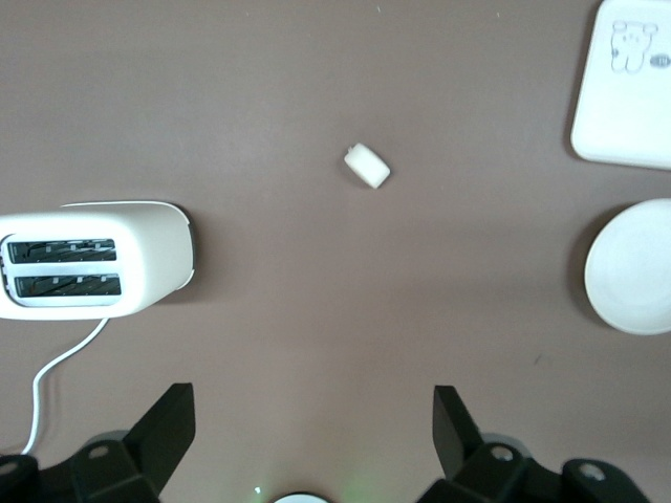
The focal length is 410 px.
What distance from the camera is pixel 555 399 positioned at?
655 mm

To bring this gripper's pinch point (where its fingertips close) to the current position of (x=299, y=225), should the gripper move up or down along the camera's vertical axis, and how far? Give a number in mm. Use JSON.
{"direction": "up", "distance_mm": 108}

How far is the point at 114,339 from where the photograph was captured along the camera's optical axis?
65.2cm

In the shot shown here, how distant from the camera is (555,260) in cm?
61.3

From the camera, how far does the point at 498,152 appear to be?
58.4 centimetres

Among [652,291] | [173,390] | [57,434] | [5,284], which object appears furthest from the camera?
[57,434]

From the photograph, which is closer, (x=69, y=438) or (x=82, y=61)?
(x=82, y=61)

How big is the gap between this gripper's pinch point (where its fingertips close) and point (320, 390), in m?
0.521

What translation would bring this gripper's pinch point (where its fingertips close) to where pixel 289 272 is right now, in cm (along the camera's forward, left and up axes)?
(46.1, 6.5, 3.6)

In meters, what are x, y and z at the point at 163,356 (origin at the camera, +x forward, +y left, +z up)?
(0.656, 0.285, -0.164)

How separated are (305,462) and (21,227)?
54.0 cm

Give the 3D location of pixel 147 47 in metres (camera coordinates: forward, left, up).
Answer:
(0.568, 0.270, 0.294)

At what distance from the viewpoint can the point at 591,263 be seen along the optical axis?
23.51 inches

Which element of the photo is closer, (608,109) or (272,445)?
(608,109)

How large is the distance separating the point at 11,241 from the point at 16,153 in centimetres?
21.4

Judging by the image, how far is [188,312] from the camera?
641 mm

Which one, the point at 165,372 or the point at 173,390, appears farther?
the point at 165,372

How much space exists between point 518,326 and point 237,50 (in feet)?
1.919

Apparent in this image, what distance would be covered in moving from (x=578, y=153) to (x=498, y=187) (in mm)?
119

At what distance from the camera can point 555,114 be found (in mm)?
573

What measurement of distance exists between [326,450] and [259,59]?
62.1 cm

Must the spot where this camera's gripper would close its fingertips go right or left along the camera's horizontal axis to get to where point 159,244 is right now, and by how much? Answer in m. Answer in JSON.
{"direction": "left", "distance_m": 0.212}

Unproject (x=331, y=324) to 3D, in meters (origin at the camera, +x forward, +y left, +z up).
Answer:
(0.639, 0.011, -0.107)

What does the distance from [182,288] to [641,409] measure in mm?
761

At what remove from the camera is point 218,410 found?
672 millimetres

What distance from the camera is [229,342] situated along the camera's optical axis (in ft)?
2.127

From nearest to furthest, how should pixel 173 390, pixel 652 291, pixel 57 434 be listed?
pixel 173 390, pixel 652 291, pixel 57 434
